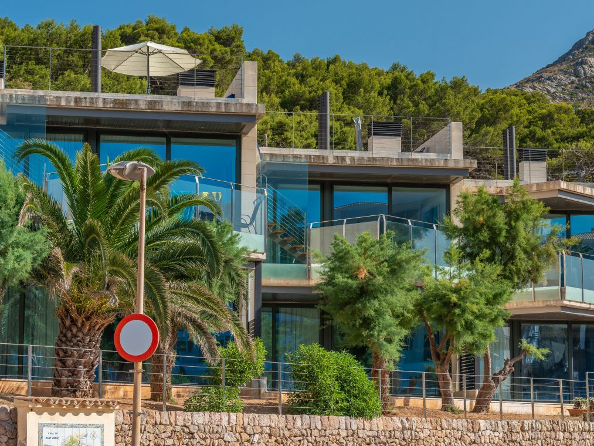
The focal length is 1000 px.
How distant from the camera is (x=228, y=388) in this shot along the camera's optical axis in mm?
18652

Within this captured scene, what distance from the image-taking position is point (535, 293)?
91.1 ft

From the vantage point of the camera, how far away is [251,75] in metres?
25.8

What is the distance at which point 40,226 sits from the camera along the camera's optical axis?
18.6m

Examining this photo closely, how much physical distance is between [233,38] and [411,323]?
32183 mm

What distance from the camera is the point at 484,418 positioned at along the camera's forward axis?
2379cm

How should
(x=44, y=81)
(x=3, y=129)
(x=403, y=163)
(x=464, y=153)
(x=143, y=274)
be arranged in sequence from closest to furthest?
(x=143, y=274) < (x=3, y=129) < (x=403, y=163) < (x=44, y=81) < (x=464, y=153)

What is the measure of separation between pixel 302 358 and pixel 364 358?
7820 mm

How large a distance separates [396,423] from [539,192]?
11.7m

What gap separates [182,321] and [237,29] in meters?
36.0

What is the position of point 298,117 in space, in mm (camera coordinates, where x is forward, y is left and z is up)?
(43770, -51, 4617)

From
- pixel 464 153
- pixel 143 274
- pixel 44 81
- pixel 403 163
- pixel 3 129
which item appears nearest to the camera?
pixel 143 274

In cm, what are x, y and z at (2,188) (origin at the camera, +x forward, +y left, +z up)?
(1781, 518, 60)

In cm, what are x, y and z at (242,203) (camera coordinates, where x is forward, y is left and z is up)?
(2259, 122, 44)

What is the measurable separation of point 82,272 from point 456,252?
10116mm

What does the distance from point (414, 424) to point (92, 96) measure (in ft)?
36.2

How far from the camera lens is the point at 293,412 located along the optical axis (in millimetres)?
19742

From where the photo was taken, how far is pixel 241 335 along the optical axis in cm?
1917

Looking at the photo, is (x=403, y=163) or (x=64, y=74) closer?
(x=403, y=163)

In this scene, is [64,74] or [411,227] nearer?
[411,227]

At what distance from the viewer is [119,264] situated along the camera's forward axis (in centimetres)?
1716

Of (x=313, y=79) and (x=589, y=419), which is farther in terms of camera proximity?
(x=313, y=79)

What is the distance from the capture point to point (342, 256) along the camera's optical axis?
22.8 meters
